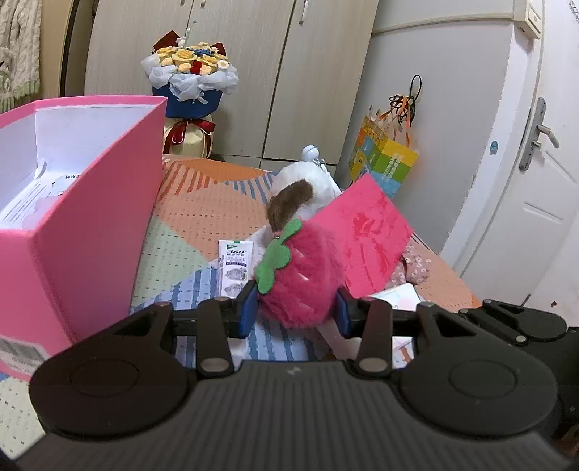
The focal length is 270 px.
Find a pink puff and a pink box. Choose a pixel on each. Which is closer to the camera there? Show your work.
Pink puff: pixel (298, 301), depth ≈ 13.2 cm
Pink box: pixel (81, 162), depth ≈ 26.4 cm
Comparison: 13.2 < 26.4
Closer: pink puff
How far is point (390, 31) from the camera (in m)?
0.82
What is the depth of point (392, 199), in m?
0.82
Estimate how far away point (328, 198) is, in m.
0.27
